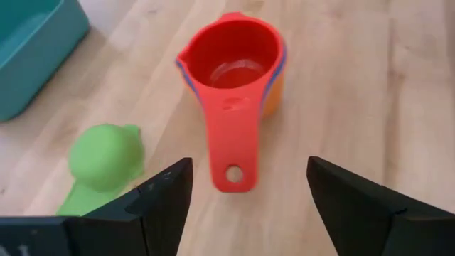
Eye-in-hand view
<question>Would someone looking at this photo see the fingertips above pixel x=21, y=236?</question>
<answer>Yes.</answer>
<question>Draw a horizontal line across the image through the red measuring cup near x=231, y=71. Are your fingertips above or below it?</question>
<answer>In the image, the fingertips are below the red measuring cup near x=231, y=71.</answer>
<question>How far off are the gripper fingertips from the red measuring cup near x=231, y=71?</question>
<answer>Something like 12.6cm.</answer>
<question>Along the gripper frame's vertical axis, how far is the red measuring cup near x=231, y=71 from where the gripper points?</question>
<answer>You'd move 3.4cm up.</answer>
